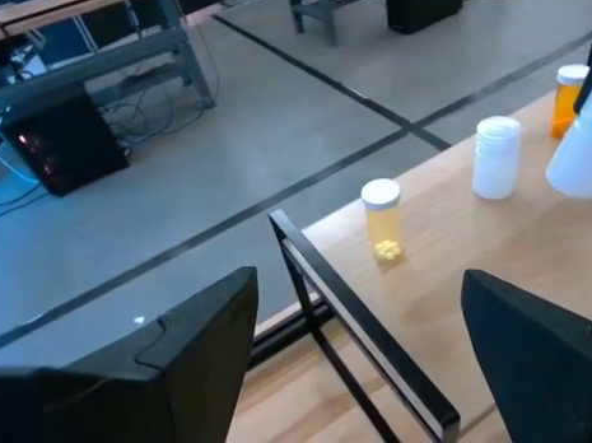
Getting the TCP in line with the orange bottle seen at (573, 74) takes 19.8 centimetres to the right and 5.1 centimetres up.
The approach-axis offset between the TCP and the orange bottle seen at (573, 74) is 27.7 centimetres.
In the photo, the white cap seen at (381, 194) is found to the right of the gripper.
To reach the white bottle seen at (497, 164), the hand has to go right.
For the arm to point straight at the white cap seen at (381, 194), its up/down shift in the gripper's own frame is 2.5 centimetres down.
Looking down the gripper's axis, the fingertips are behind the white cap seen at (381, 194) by 17.2 centimetres.
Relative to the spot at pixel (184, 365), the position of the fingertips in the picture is higher.
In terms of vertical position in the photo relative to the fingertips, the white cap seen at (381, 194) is further up.
